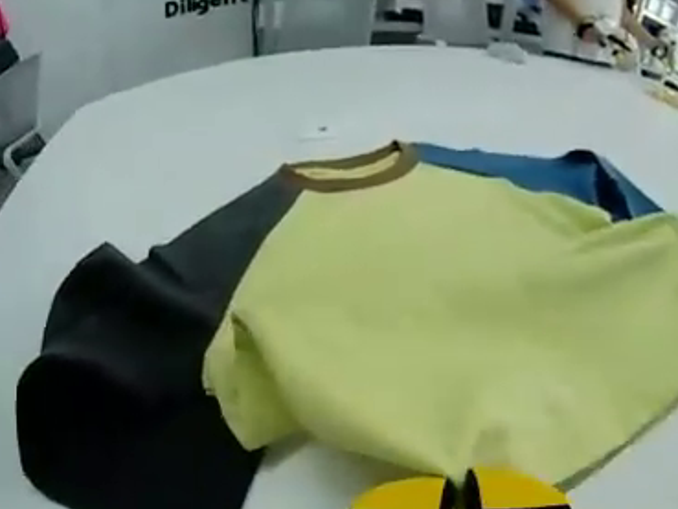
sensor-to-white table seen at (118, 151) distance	47.4 centimetres.
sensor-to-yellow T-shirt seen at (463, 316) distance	20.4 centimetres.
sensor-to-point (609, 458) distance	13.8 centimetres.
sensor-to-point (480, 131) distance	45.3 centimetres.
